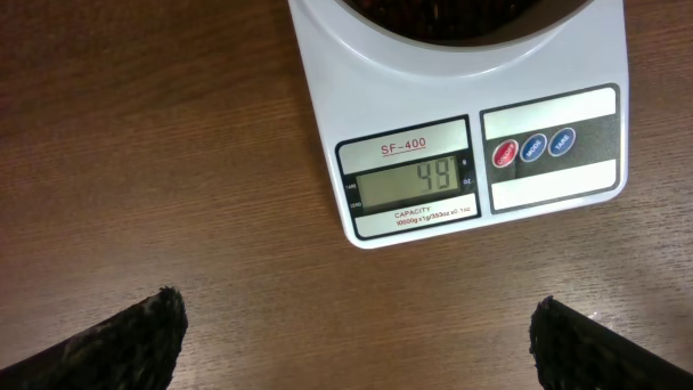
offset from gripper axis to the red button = right: 7.3 centimeters; up: 0.6 centimeters
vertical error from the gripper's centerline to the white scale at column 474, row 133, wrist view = up: 1.4 centimeters
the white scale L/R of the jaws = right
